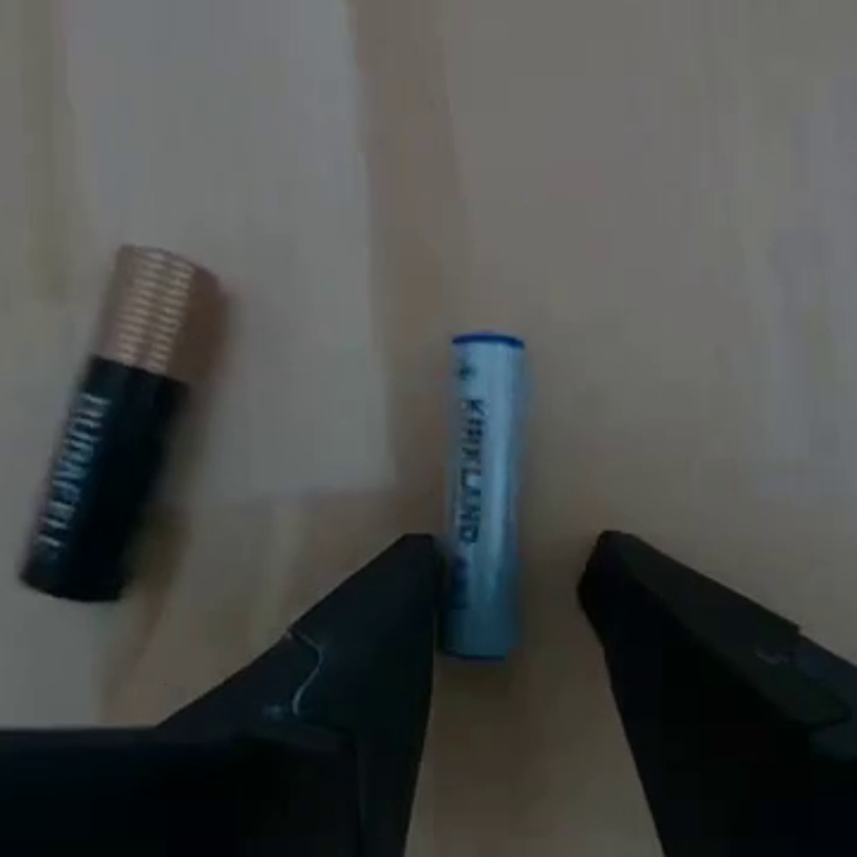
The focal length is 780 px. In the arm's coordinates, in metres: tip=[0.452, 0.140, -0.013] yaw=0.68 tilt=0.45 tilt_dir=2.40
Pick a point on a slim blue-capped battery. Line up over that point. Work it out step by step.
Slim blue-capped battery: at (482, 491)
Where the gripper would land: (516, 564)
Gap right in the image ≈ -0.005 m
Gap up in the image ≈ 0.010 m
Image right, in the arm's axes = (cos(yaw), sin(yaw)) = (cos(0.68), sin(0.68)) = (0.778, 0.629)
Image up, in the arm's axes = (-sin(yaw), cos(yaw)) = (-0.629, 0.778)
Move = gap right · image right + gap up · image up = -0.005 · (0.778, 0.629) + 0.010 · (-0.629, 0.778) = (-0.010, 0.005) m
Target = tip + move = (0.452, 0.140) + (-0.010, 0.005) = (0.442, 0.145) m
Distance to move = √((-0.010)² + 0.005²) = 0.011 m
Already lined up (within 0.02 m)? 0.011 < 0.02, so yes
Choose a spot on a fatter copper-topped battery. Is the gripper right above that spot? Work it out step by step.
Fatter copper-topped battery: at (113, 453)
Where the gripper would land: (516, 564)
Gap right in the image ≈ -0.051 m
Gap up in the image ≈ 0.015 m
Image right, in the arm's axes = (cos(yaw), sin(yaw)) = (cos(0.68), sin(0.68)) = (0.778, 0.629)
Image up, in the arm's axes = (-sin(yaw), cos(yaw)) = (-0.629, 0.778)
Move = gap right · image right + gap up · image up = -0.051 · (0.778, 0.629) + 0.015 · (-0.629, 0.778) = (-0.049, -0.020) m
Target = tip + move = (0.452, 0.140) + (-0.049, -0.020) = (0.403, 0.120) m
Distance to move = √((-0.049)² + (-0.020)²) = 0.053 m
Lined up (within 0.02 m)? 0.053 ≥ 0.02, so no
